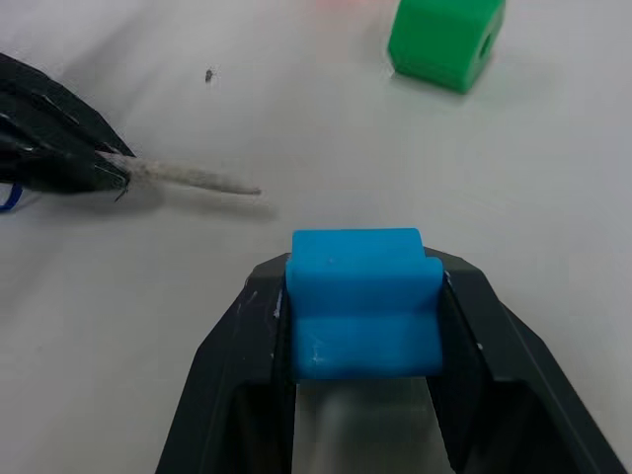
viewer distance to the green block at x=443, y=39	0.128 m
farther from lens, the blue block at x=362, y=295 or the spot at pixel x=415, y=80	The spot at pixel x=415, y=80
the spot at pixel x=311, y=354 camera depth	0.073 m
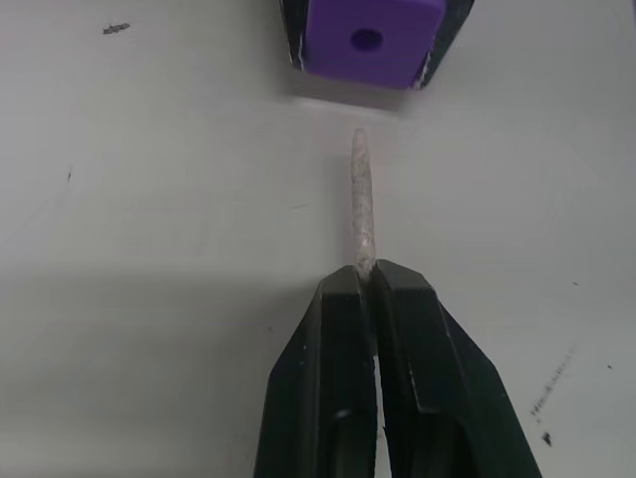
viewer distance to the purple block at x=367, y=33	0.103 m
farther from lens, the spot at pixel x=631, y=22 or the spot at pixel x=251, y=330	The spot at pixel x=631, y=22
the spot at pixel x=153, y=213 camera depth	0.114 m
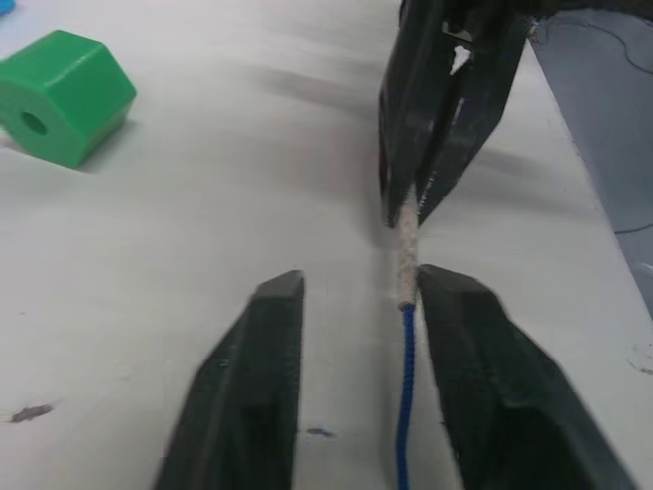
viewer distance to the spot at pixel x=115, y=313	0.106 m
farther from lens, the spot at pixel x=67, y=418 or the spot at pixel x=358, y=249	The spot at pixel x=358, y=249
the spot at pixel x=107, y=389 camera depth	0.095 m
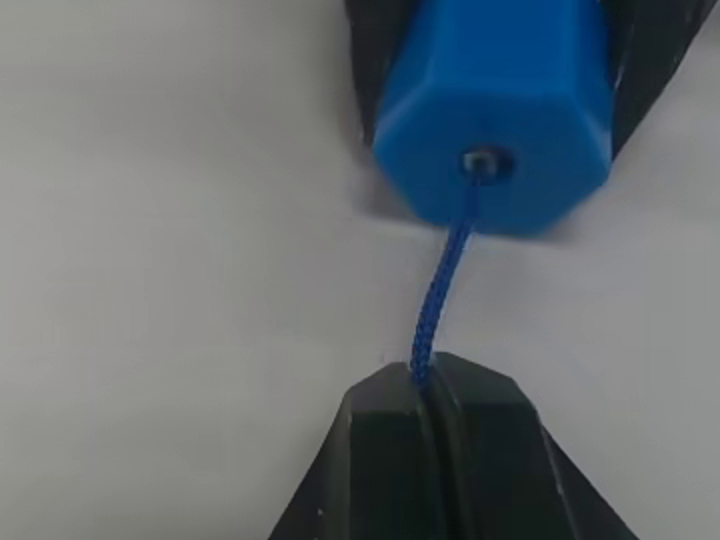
viewer distance to the blue block at x=493, y=87	0.098 m
farther from lens, the spot at pixel x=337, y=343 or the spot at pixel x=383, y=375	The spot at pixel x=337, y=343
the spot at pixel x=499, y=71 camera depth	0.099 m
